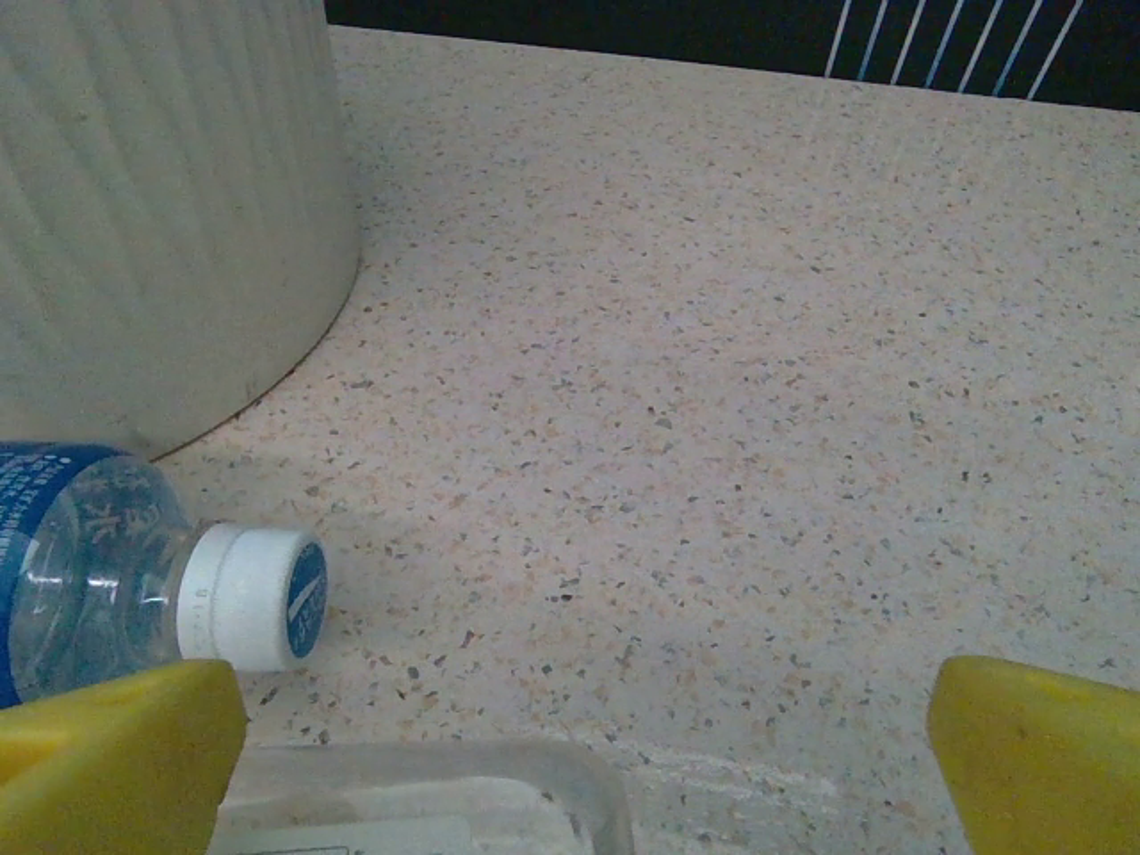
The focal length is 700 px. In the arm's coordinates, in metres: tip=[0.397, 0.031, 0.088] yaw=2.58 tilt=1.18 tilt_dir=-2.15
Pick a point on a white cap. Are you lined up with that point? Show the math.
White cap: at (243, 597)
Going straight down, the gripper lands at: (575, 754)
Error right in the picture ~ -0.065 m
Error up in the picture ~ 0.031 m
Picture right, in the arm's axes = (cos(yaw), sin(yaw)) = (cos(2.58), sin(2.58)) = (-0.846, 0.533)
Picture up, in the arm's axes = (-sin(yaw), cos(yaw)) = (-0.533, -0.846)
Move = error right * picture right + error up * picture up = -0.065 * (-0.846, 0.533) + 0.031 * (-0.533, -0.846) = (0.038, -0.061) m
Goal = tip + move = (0.397, 0.031) + (0.038, -0.061) = (0.435, -0.030) m
Length of the move = sqrt(0.038**2 + (-0.061)**2) = 0.072 m
Lined up (within 0.02 m)? 0.072 >= 0.02, so no
